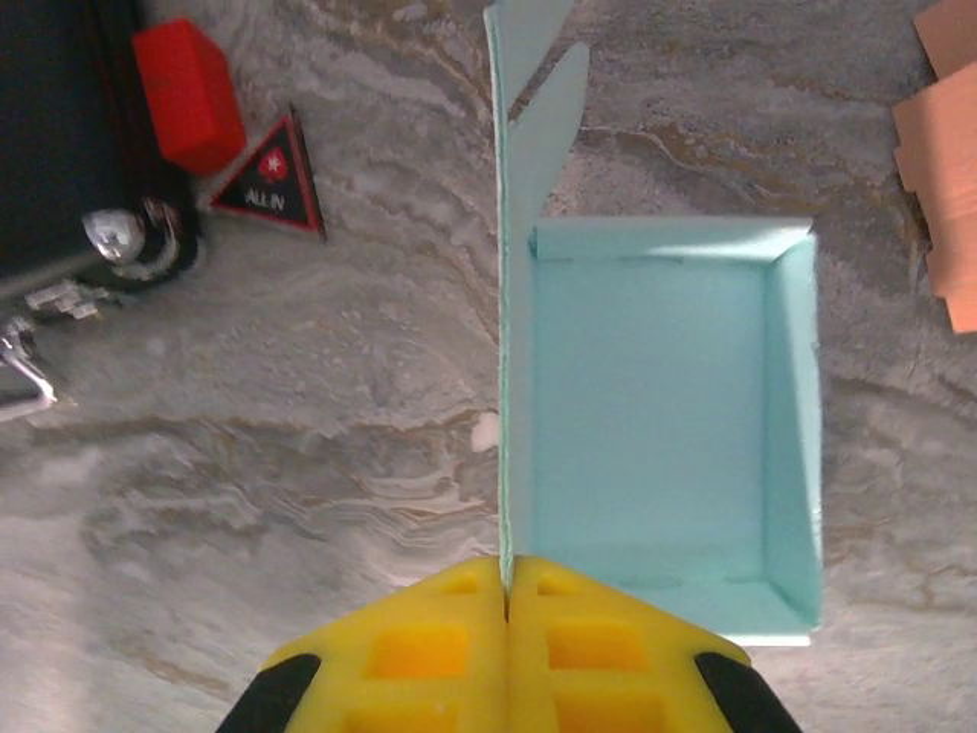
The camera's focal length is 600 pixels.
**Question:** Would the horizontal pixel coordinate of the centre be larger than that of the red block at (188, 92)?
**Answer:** yes

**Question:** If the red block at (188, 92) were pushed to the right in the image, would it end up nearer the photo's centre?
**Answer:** yes

